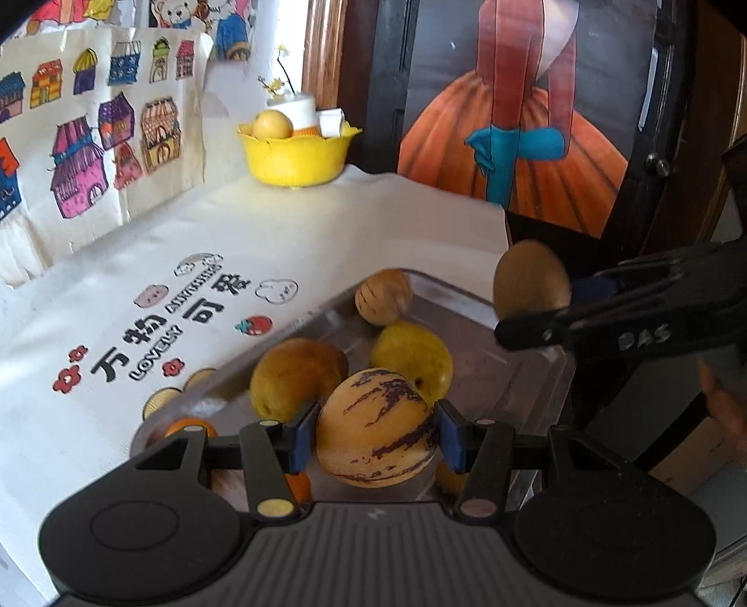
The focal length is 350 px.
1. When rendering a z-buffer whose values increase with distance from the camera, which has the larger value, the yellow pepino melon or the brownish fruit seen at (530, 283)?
The brownish fruit.
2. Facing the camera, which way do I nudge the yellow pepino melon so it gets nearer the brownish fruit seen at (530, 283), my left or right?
Left.
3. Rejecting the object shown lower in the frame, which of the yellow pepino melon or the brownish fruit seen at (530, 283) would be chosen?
The brownish fruit.
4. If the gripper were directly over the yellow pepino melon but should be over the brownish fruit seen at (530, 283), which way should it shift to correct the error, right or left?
Right.
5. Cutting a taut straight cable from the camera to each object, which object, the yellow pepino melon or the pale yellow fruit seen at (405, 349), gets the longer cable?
The pale yellow fruit.
